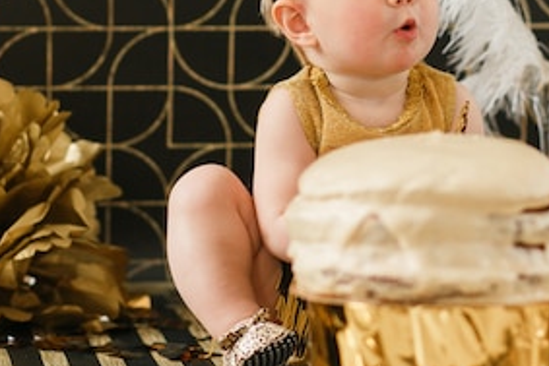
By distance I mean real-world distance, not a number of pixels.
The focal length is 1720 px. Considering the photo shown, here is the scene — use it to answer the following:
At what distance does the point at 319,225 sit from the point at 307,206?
27mm

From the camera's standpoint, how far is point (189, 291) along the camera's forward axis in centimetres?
164

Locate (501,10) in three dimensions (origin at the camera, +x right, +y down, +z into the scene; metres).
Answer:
(0.25, -0.19, 1.91)

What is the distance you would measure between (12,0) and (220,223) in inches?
23.1

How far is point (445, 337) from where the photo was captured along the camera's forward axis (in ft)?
4.12

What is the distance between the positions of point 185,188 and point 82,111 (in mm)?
509

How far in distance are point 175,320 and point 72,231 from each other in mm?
149

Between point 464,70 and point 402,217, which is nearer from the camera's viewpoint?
point 402,217

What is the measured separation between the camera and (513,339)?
127cm

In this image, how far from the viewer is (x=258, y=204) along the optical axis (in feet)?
5.38

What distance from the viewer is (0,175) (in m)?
1.89

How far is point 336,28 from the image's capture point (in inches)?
63.4

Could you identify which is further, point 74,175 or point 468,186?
point 74,175

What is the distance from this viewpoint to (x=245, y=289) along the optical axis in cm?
163

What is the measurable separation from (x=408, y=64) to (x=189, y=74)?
55 cm

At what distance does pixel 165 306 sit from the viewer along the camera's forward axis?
1.97 meters

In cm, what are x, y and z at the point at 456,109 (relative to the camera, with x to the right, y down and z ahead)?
(18, -7, 171)

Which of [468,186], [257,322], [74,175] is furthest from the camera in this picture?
[74,175]

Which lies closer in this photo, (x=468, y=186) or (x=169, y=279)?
(x=468, y=186)

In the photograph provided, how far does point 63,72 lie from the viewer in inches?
83.0

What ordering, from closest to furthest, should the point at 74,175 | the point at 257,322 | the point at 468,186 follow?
the point at 468,186 → the point at 257,322 → the point at 74,175

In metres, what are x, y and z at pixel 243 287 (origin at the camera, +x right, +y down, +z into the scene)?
(-0.03, 0.10, 1.62)

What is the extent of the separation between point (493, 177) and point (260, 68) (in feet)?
3.01
